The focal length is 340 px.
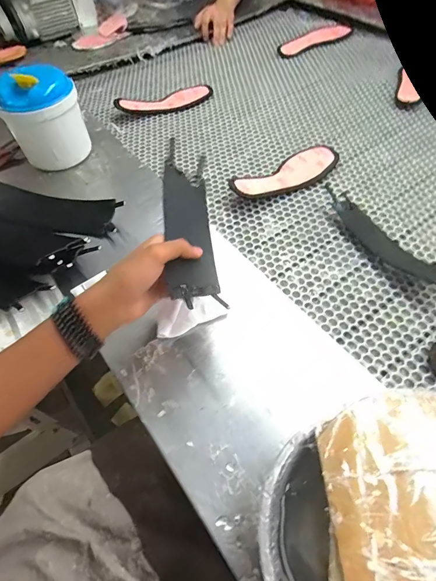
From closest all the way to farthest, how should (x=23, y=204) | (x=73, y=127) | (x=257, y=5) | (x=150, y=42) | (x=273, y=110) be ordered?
(x=23, y=204)
(x=73, y=127)
(x=273, y=110)
(x=150, y=42)
(x=257, y=5)

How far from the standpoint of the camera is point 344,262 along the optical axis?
0.539 m

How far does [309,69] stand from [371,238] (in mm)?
634

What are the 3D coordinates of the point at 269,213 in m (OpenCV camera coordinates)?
(0.090, -0.136, 0.608)

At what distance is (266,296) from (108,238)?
273 millimetres

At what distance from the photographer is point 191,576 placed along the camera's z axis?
1.367 feet

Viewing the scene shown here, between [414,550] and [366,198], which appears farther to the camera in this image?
[366,198]

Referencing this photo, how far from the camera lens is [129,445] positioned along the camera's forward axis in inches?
19.49

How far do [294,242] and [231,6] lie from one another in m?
0.986

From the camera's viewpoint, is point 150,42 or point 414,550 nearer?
point 414,550

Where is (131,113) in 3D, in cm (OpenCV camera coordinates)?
(-20.8, -42.6, 82.3)

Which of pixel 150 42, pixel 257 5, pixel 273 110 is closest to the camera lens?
pixel 273 110

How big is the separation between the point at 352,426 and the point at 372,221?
15.64 inches

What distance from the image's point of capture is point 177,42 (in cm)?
109.3

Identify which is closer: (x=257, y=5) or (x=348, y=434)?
(x=348, y=434)

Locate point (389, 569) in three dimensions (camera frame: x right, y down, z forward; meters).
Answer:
(0.125, 0.204, 0.250)

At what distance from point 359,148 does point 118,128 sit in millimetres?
550

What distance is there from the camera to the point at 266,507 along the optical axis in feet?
0.940

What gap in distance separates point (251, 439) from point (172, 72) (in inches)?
40.37

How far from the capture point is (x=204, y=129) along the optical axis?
779 mm

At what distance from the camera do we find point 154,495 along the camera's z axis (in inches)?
18.29

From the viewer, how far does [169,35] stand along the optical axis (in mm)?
1118

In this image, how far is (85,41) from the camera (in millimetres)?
1045
